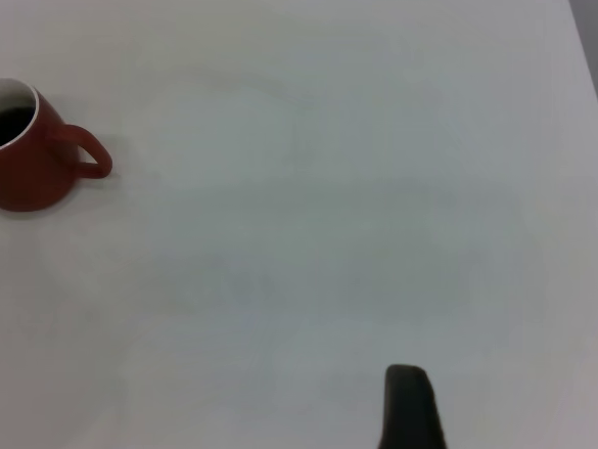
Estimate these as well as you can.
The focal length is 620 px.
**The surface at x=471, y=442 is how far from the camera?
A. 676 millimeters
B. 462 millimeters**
B

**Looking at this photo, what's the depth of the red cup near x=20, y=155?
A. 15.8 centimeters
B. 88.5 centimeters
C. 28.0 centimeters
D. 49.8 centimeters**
D

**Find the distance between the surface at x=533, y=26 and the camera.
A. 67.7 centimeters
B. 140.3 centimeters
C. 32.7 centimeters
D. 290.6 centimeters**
A

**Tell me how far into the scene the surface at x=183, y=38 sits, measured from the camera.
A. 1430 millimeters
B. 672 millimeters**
B

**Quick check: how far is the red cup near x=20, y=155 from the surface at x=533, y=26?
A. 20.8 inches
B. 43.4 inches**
A

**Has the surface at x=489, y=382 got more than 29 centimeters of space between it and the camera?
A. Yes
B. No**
A

